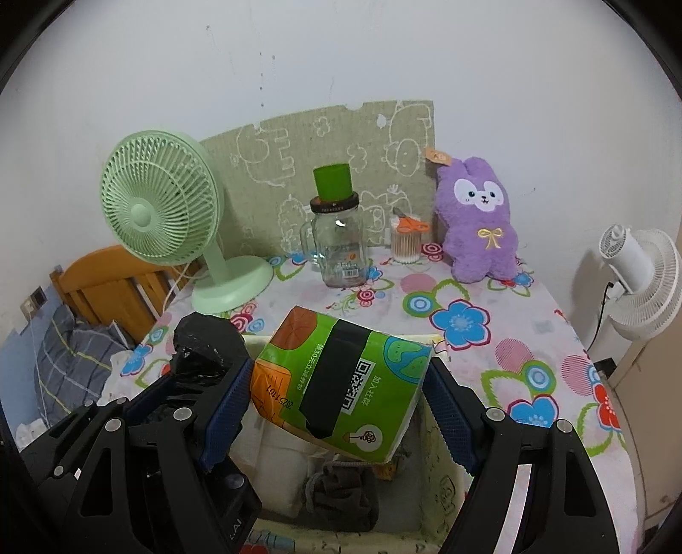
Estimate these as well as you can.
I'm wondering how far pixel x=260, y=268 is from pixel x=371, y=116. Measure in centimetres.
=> around 34.8 centimetres
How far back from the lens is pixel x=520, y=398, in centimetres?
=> around 21.2 centimetres
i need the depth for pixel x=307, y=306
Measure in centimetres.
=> around 39.8 centimetres
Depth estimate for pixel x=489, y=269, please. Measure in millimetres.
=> around 366 millimetres
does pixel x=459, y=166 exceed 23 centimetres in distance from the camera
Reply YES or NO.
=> YES
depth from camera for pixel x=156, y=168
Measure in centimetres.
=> around 23.7 centimetres
